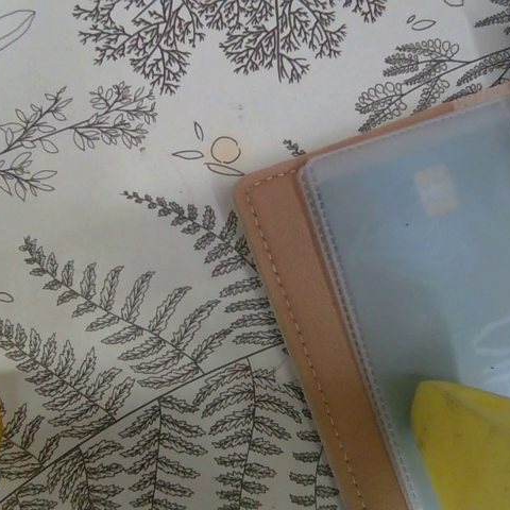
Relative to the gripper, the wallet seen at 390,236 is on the right.
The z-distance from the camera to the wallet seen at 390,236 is 96 millimeters.
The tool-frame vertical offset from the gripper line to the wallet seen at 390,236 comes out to 34 millimeters up.
